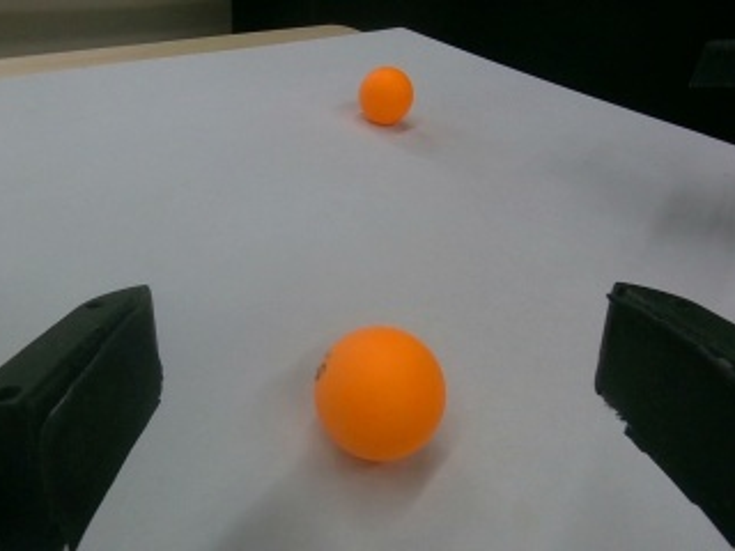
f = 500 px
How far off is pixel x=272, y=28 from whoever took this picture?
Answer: approx. 130.6 cm
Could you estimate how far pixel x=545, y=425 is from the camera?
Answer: approx. 18.5 cm
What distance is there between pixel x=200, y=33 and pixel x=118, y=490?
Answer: approx. 170.5 cm
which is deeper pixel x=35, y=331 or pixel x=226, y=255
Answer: pixel x=226, y=255
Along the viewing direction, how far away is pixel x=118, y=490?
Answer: approx. 13.5 cm
